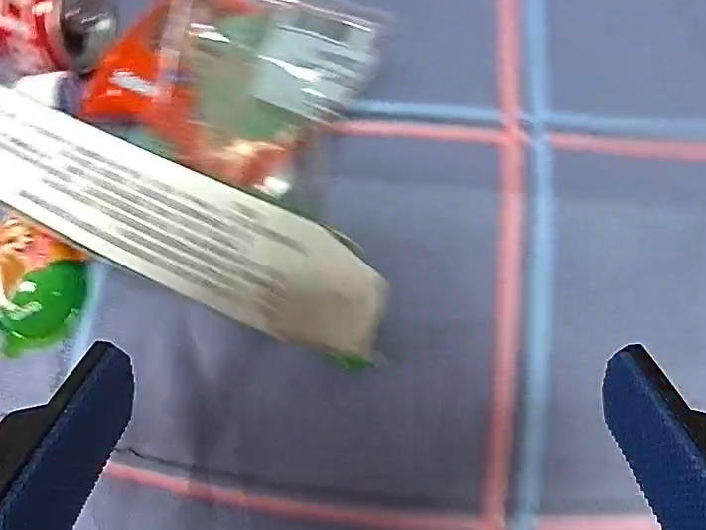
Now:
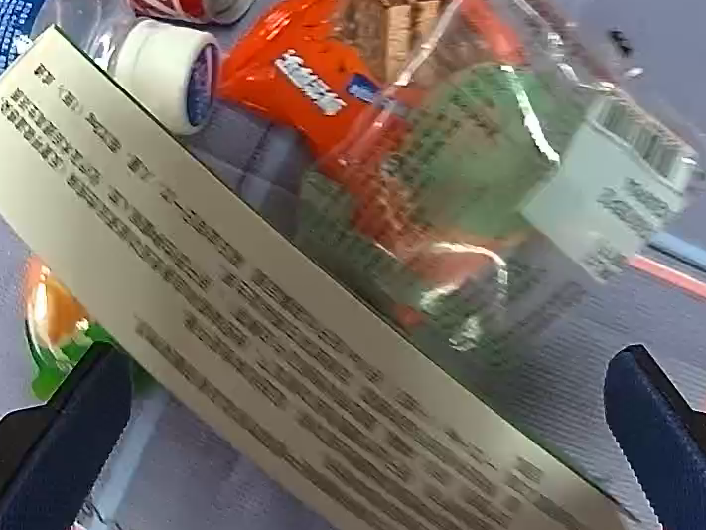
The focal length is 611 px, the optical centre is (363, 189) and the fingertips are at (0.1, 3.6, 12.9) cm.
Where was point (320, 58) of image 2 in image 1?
[140, 67]
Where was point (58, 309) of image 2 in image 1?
[5, 272]
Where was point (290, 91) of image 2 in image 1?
[127, 95]
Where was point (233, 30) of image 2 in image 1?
[93, 75]
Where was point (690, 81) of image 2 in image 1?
out of view
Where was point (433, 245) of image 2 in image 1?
[237, 151]
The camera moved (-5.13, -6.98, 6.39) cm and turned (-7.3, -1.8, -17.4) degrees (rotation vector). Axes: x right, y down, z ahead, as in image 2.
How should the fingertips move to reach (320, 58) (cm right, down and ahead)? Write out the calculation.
In image 1: (140, 67)
Lens distortion: too large to triangulate
Estimated depth ≈ 17.8 cm
Right of the camera = (x − centre x) × depth ÷ focal length = (320 − 363) × 17.8 ÷ 611 = -1.3 cm
Down from the camera = (y − centre y) × depth ÷ focal length = (58 − 189) × 17.8 ÷ 611 = -3.8 cm
From the fingertips = (right, down, depth) − fingertips = (-1.3, -3.8, 17.8) − (0.1, 3.6, 12.9) = (-1.4, -7.4, 4.9) cm
If I closed now, would that point be between the fingertips? no
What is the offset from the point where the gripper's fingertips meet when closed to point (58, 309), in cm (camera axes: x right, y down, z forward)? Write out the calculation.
In image 1: (5, 272)
Lens distortion: too large to triangulate
Estimated depth ≈ 15.3 cm
Right of the camera ≈ -8.5 cm
Down from the camera ≈ 3.4 cm
From the fingertips = (right, down, depth) − fingertips = (-8.5, 3.4, 15.3) − (0.1, 3.6, 12.9) = (-8.6, -0.2, 2.4) cm
If I closed now, would that point be between the fingertips? no
